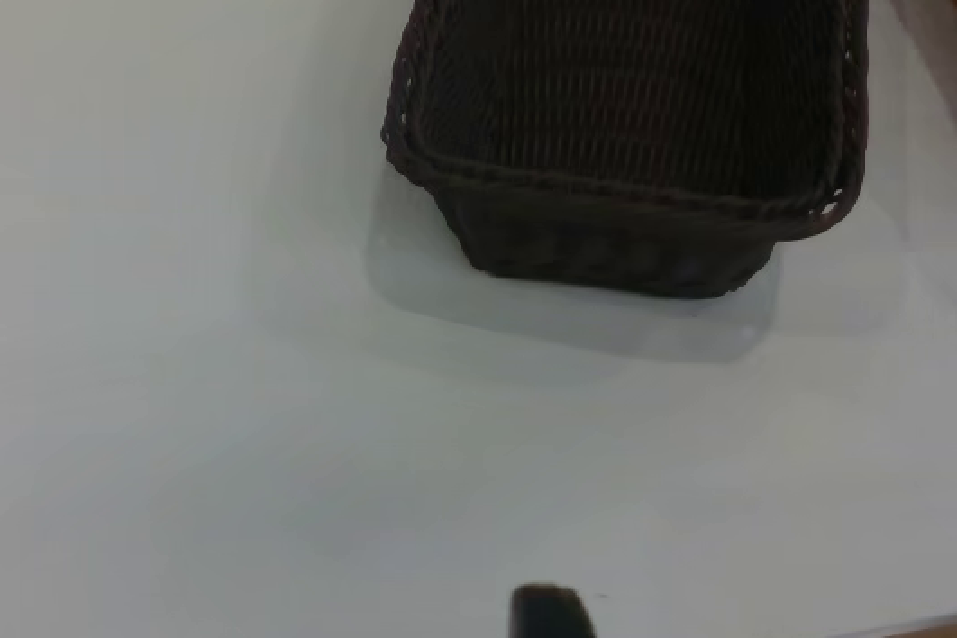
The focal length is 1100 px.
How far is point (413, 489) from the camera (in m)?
0.503
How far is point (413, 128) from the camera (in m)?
0.471
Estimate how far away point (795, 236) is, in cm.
44.9
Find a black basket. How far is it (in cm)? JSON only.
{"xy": [615, 127], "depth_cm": 58.4}
